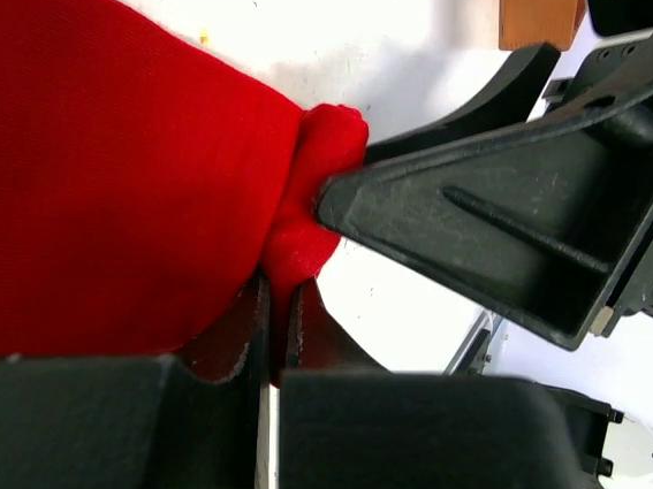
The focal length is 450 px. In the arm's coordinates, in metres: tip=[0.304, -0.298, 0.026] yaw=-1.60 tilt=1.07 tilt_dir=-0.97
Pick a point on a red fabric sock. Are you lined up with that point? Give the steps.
Red fabric sock: pixel (121, 174)
Going straight down, the gripper lands at: (258, 270)
Error right in the picture ≈ -0.048 m
Error up in the picture ≈ 0.043 m
Picture right, in the arm's axes = (cos(yaw), sin(yaw)) = (cos(-1.60), sin(-1.60)) = (-0.029, -1.000)
Picture up, in the arm's axes = (-sin(yaw), cos(yaw)) = (1.000, -0.029)
Move = error right * picture right + error up * picture up = -0.048 * (-0.029, -1.000) + 0.043 * (1.000, -0.029) = (0.044, 0.047) m
Goal = tip + move = (0.304, -0.298) + (0.044, 0.047) = (0.348, -0.251) m
Length of the move = sqrt(0.044^2 + 0.047^2) = 0.064 m
Lined up (within 0.02 m)? 0.064 >= 0.02, so no
